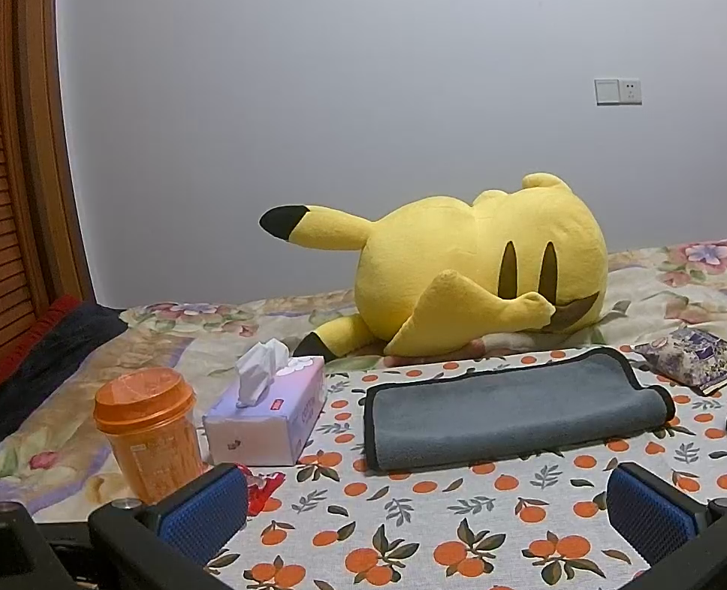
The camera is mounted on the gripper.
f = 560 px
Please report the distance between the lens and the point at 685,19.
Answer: approximately 1.6 meters
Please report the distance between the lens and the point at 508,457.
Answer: approximately 0.5 meters
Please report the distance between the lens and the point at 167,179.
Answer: approximately 1.8 meters
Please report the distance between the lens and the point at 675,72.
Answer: approximately 1.6 meters
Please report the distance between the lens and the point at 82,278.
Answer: approximately 1.9 meters
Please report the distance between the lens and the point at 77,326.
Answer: approximately 0.9 meters
